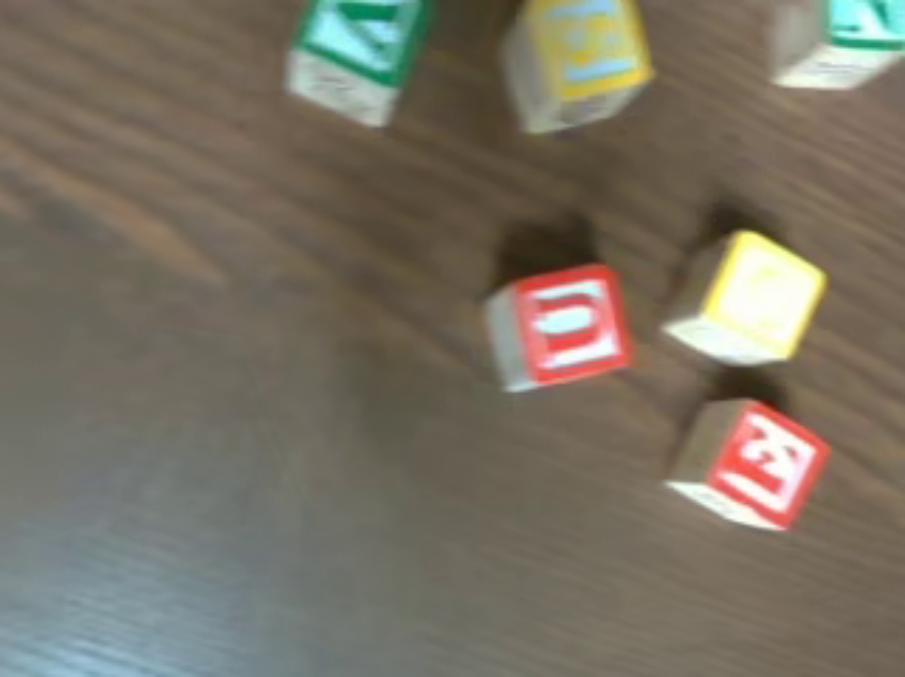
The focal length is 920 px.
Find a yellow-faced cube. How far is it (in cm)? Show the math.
Location: (748, 297)
Edges: (687, 272), (803, 330)
Apparent span = sqrt((803 - 687)**2 + (330 - 272)**2) = 130 px
Actual span ~ 3.9 cm
Distance from the camera = focal length * actual span / apparent span = 920 * 3.9 / 130 = 27.6 cm
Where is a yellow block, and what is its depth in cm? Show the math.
Location: (585, 18)
Edges: (540, 53), (641, 28)
Apparent span = sqrt((641 - 540)**2 + (53 - 28)**2) = 104 px
Actual span ~ 3.1 cm
Distance from the camera = focal length * actual span / apparent span = 920 * 3.1 / 104 = 27.4 cm
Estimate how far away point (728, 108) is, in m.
0.301
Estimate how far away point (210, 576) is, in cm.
27.5
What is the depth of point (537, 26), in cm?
25.8
